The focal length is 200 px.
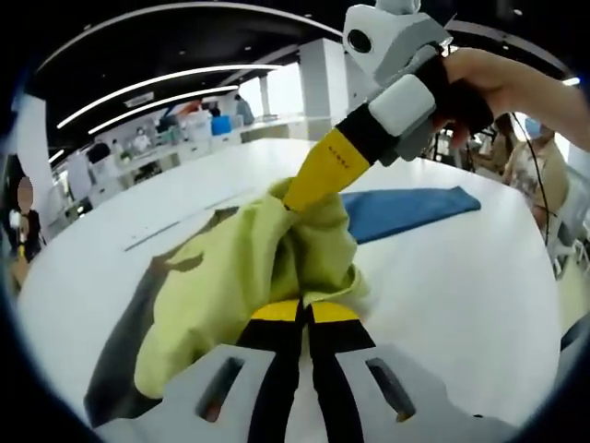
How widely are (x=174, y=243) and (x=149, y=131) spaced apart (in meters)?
5.962

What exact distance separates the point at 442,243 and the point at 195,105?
6361mm

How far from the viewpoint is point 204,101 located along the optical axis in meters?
4.584

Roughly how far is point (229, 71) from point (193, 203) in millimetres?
5824

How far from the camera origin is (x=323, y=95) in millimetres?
3356

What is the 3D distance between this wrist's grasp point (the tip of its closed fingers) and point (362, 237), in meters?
0.115

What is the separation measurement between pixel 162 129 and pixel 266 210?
19.825 feet

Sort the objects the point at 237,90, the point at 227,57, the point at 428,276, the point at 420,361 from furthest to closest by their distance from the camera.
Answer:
1. the point at 237,90
2. the point at 227,57
3. the point at 428,276
4. the point at 420,361

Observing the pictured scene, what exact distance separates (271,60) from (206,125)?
3522 mm

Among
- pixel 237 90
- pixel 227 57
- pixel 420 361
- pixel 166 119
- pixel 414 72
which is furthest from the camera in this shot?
pixel 237 90

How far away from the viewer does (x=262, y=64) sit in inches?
156.16

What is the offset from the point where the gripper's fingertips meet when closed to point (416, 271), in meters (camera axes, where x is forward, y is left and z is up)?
(0.040, -0.114, -0.002)

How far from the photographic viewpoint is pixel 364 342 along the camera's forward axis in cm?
6.4

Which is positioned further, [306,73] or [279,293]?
[306,73]

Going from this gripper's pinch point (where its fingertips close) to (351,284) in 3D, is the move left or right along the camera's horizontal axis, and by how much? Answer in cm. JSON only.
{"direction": "right", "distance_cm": 3.6}

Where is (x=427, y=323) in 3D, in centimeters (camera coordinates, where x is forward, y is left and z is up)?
(11.5, -9.9, -8.4)

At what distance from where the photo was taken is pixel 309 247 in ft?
0.388

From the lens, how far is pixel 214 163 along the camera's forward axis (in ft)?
2.097

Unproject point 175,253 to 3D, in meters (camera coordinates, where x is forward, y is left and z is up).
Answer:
(0.209, 0.162, -0.045)

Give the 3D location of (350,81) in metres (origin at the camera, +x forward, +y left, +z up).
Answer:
(3.610, -1.102, 3.126)

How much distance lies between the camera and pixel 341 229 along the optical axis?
122 millimetres

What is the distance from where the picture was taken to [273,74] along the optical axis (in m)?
4.394

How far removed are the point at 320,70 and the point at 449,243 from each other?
163.64 inches

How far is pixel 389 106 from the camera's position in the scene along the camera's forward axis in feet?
0.252

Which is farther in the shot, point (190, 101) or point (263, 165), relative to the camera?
point (190, 101)

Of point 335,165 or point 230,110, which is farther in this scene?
point 230,110

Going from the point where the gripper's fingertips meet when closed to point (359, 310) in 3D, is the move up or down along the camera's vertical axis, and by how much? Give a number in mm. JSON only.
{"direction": "down", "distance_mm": 24}
